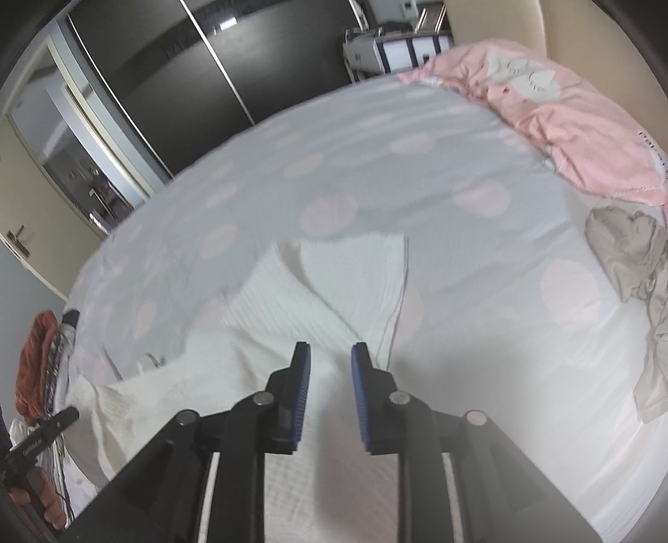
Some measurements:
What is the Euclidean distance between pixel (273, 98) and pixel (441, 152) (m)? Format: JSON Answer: {"result_m": 1.418}
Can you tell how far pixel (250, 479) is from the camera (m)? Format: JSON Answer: {"result_m": 0.045}
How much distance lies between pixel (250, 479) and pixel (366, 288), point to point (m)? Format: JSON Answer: {"result_m": 0.197}
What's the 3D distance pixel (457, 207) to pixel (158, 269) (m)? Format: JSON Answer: {"result_m": 0.474}
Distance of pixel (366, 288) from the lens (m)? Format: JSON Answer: {"result_m": 0.231}
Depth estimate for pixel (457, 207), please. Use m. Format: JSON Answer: {"result_m": 0.244}
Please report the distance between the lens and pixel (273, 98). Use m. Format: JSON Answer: {"result_m": 1.236}
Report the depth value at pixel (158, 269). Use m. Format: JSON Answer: {"result_m": 0.389}
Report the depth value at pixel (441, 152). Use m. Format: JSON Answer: {"result_m": 0.307}
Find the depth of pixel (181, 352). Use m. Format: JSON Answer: {"result_m": 0.260}
